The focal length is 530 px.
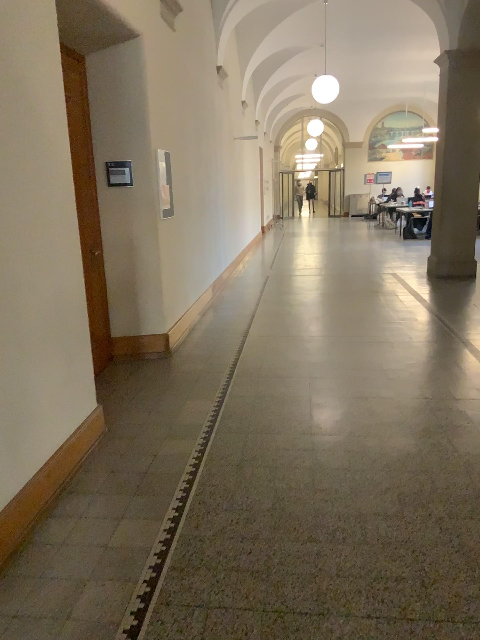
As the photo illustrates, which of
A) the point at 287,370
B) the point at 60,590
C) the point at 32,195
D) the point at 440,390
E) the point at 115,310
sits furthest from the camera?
the point at 115,310

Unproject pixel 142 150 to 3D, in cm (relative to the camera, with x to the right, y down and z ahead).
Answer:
(-81, -137, 448)

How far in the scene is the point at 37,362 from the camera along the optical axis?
8.13 ft

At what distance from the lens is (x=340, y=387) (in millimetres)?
3965

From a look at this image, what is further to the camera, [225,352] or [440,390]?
[225,352]

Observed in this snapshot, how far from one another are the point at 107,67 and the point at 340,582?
13.2ft

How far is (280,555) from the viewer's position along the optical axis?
2189 millimetres

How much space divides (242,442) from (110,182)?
2551 mm

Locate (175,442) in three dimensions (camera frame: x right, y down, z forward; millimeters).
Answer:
(-383, 776, 3188)

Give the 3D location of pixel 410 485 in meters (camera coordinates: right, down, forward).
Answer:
(0.86, 0.86, 2.66)

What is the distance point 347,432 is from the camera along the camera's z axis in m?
3.25

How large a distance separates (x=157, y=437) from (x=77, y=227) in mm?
1984

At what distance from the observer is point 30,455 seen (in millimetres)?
2412

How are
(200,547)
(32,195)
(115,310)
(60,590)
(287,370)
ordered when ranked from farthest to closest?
(115,310), (287,370), (32,195), (200,547), (60,590)

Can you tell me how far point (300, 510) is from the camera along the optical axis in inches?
97.9

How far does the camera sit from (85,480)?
9.16 ft

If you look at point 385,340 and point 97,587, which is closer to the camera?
point 97,587

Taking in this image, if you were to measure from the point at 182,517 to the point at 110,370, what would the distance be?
88.1 inches

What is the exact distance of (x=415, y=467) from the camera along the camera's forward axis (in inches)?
111

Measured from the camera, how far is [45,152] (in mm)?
2580

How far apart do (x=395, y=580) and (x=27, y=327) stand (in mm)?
1857

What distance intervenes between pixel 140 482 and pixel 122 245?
2.43 meters

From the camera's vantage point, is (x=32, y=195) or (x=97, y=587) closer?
(x=97, y=587)
